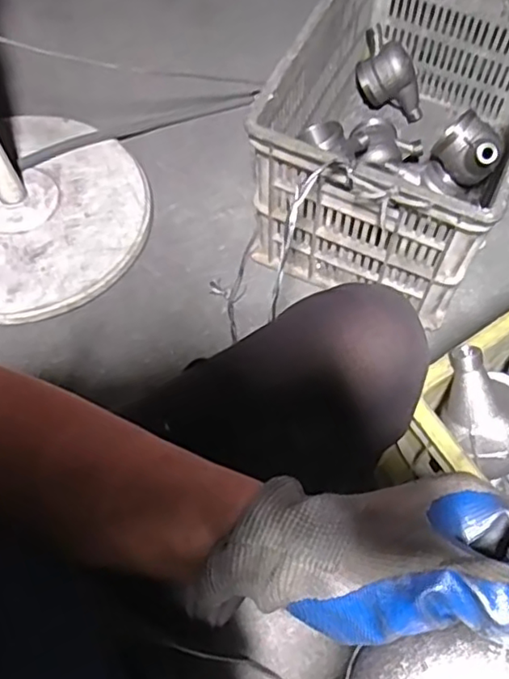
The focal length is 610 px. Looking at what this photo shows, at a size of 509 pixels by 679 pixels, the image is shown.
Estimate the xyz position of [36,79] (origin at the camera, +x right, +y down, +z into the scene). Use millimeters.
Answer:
(-364, -435, 1099)

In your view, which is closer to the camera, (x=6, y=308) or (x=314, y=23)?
(x=314, y=23)

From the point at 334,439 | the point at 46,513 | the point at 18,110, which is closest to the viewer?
the point at 46,513

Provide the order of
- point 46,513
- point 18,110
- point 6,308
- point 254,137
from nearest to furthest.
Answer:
point 46,513 < point 254,137 < point 6,308 < point 18,110

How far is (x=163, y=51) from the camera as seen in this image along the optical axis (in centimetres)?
120.1

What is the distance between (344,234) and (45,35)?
2.314 feet

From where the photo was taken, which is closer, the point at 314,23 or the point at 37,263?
the point at 314,23

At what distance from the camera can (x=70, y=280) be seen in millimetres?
919

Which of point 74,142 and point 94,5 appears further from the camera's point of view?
point 94,5

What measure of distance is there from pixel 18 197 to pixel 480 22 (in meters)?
0.739

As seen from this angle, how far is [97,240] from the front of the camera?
3.098 ft

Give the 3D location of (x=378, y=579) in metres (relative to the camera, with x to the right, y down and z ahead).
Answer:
(0.043, 0.083, 0.201)

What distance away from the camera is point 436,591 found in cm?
19.0

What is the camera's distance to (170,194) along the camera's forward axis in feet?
3.369

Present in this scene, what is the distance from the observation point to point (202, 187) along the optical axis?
1030 millimetres

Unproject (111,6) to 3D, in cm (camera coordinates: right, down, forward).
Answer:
(-26.0, -61.1, 120.4)

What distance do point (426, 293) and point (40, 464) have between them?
2.190 ft

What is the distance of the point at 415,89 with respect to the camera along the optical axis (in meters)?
1.018

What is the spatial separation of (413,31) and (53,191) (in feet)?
2.033

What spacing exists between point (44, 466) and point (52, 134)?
88.8cm

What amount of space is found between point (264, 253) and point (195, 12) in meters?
0.559

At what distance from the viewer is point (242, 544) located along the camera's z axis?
0.226 meters

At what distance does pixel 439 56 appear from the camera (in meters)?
1.014
